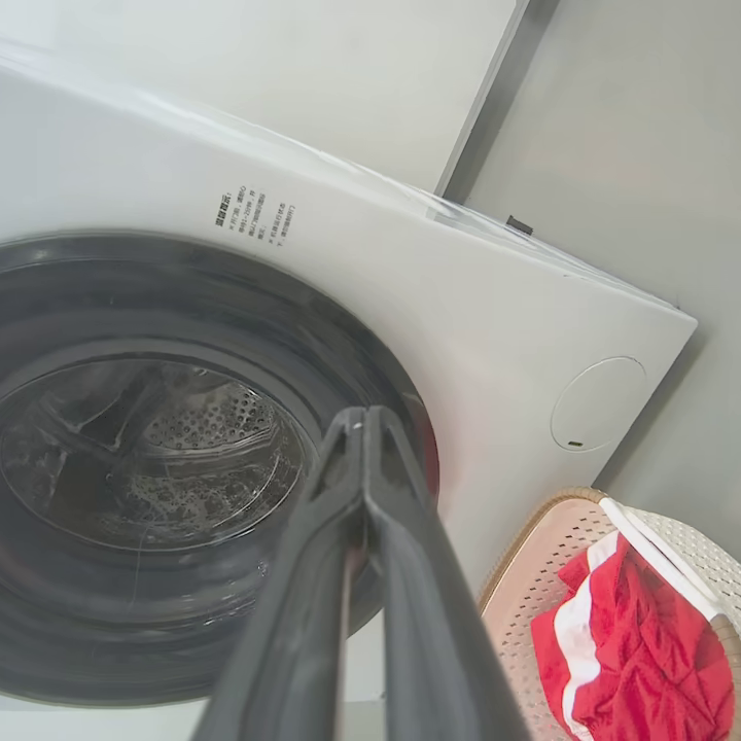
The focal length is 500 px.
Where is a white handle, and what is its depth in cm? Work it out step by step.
Location: (668, 564)
Opposite edges: (602, 498), (718, 614)
Span in pixels = √((718 - 602)² + (614 - 498)²) = 164 px
Real span ≈ 11.4 cm
Distance = focal length · real span / span in pixels = 500 · 11.4 / 164 = 34.8 cm
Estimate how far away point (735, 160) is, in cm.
50.3
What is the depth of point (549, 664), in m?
0.513
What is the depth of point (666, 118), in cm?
59.8
